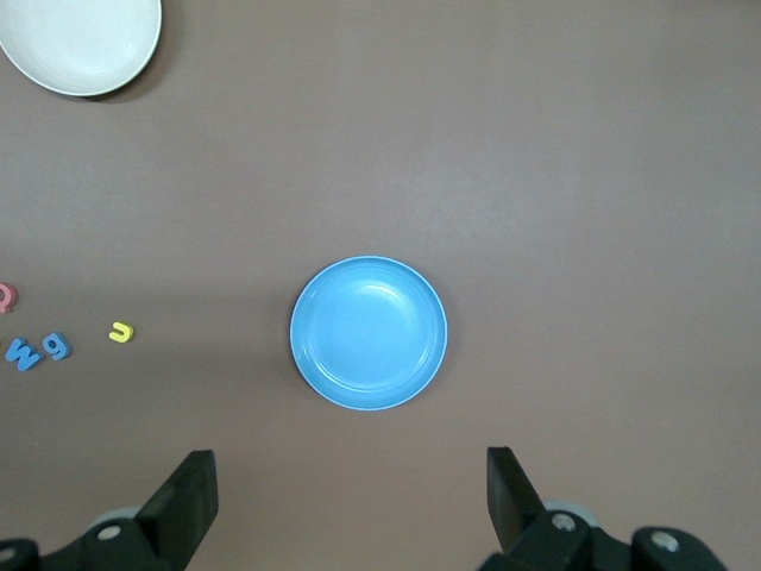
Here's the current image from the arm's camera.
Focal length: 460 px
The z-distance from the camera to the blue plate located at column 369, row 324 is 59.7 centimetres.
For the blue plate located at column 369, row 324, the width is 19.6 centimetres.
